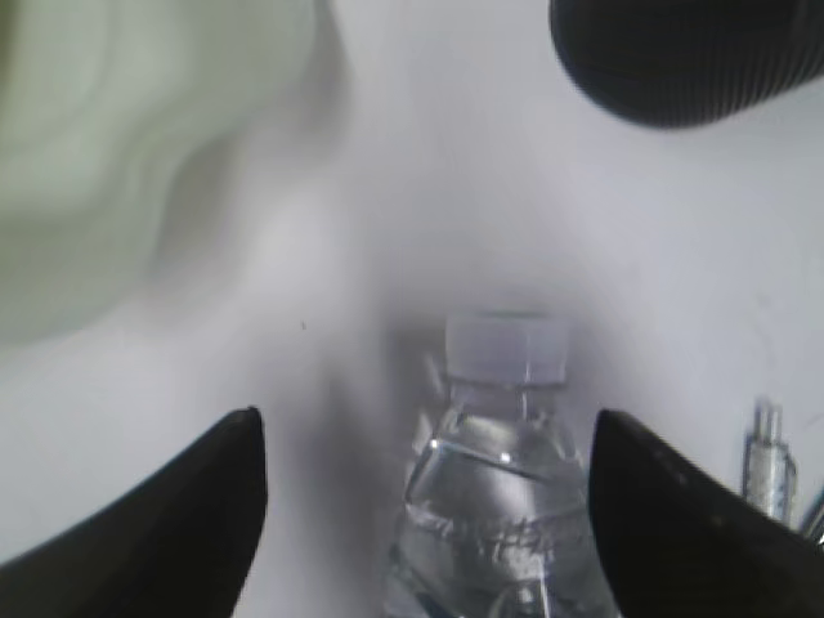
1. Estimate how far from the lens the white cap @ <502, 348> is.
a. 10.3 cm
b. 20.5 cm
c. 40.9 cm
b
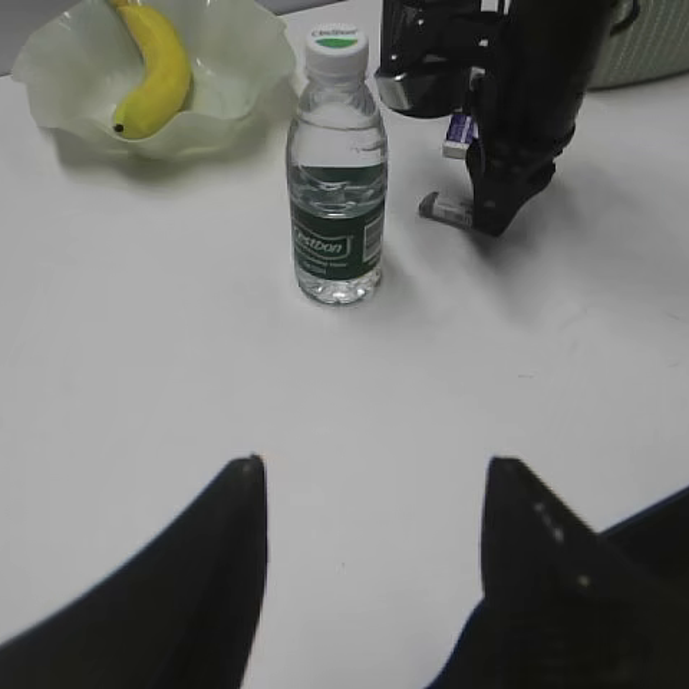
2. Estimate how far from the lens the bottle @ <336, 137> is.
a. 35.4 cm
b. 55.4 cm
a
